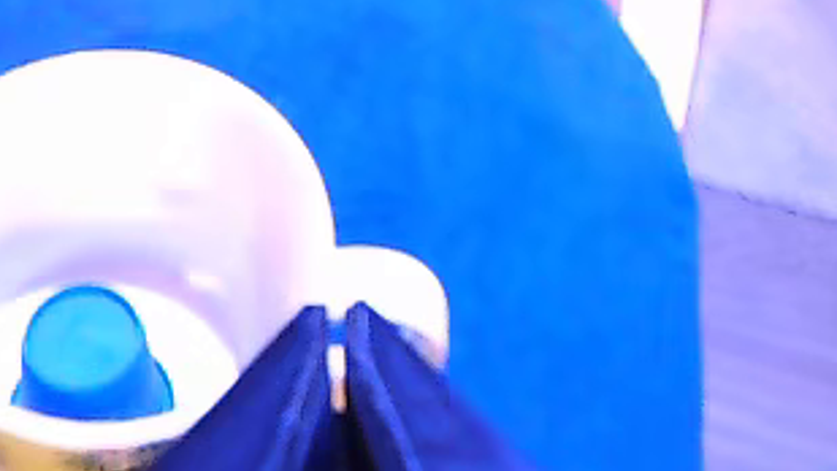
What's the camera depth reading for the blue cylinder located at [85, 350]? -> About 23.7 cm.
